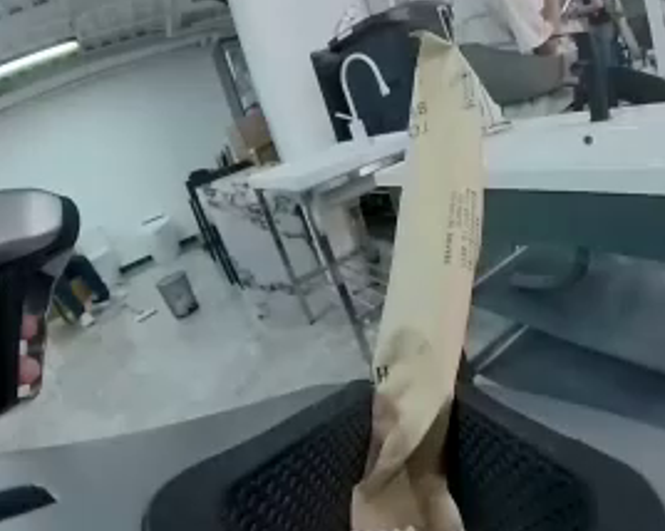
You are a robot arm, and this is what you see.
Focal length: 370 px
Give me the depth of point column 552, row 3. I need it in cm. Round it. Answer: 85 centimeters
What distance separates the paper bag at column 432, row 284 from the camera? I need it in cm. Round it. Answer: 10 centimeters
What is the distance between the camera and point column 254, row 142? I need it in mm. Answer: 2688 millimeters
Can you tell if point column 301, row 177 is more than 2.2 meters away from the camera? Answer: No
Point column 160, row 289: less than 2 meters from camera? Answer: No
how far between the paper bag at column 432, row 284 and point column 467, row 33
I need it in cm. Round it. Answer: 127 centimeters
